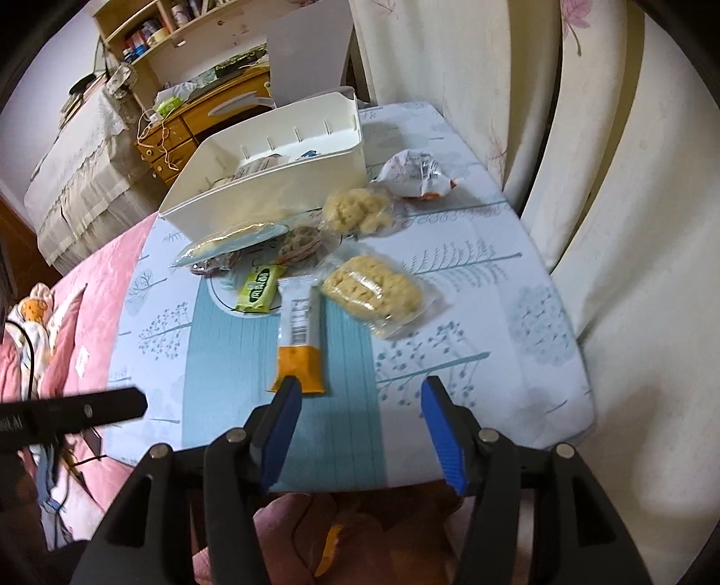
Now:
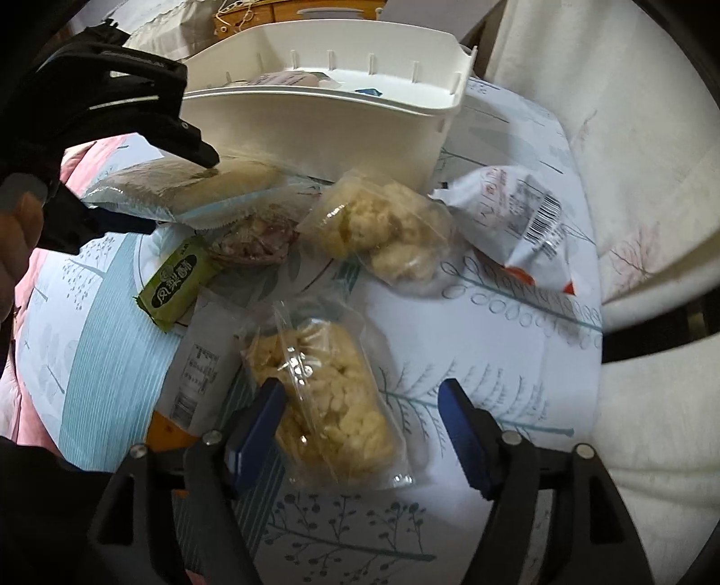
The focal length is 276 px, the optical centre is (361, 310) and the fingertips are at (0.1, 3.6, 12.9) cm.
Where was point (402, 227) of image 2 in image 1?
[366, 206]
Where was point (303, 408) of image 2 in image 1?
[365, 287]
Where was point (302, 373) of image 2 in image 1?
[357, 275]
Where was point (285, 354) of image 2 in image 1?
[343, 274]
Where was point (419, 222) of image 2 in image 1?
[373, 198]
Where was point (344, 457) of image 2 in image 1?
[394, 297]
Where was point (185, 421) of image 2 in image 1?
[302, 339]
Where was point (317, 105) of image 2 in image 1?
[287, 173]
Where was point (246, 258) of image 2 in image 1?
[301, 249]
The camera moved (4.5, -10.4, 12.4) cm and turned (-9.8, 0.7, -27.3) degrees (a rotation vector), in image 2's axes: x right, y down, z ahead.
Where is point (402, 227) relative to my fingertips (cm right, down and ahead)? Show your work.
Same point in image 1: (366, 206)
Lens distortion: too large to triangulate
Depth ≈ 14.9 cm
Right of the camera = (x − centre x) × depth ÷ focal length = (402 − 361) × 14.9 ÷ 276 = 2.2 cm
Down from the camera = (y − centre y) × depth ÷ focal length = (227 − 310) × 14.9 ÷ 276 = -4.5 cm
From the fingertips = (right, down, depth) − fingertips = (2.2, -4.5, 14.9) − (0.1, 3.6, 12.9) = (2.1, -8.1, 2.0) cm
Between the fingers? no
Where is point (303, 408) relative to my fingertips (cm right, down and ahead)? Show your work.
Same point in image 1: (365, 287)
Lens distortion: small
Without the rotation = (365, 287) rotated by (9.8, -0.7, 27.3) degrees = (383, 244)
Parallax in y = 244 − 408 = -164 px
Pixels from centre = 244 − 310 = -66 px
Depth = (focal length × move down − pixels from centre × move ahead) ÷ parallax = (276 × (-10.4) − (-66) × 12.4) ÷ (-164) = (-2870.4 − (-818.4)) ÷ (-164) = -2052 ÷ (-164) = 12.5 cm
Right of the camera ≈ -2.8 cm
Down from the camera ≈ 4.8 cm
From the fingertips = (right, down, depth) − fingertips = (-2.8, 4.8, 12.5) − (0.1, 3.6, 12.9) = (-2.9, 1.2, -0.4) cm
Between the fingers? maybe
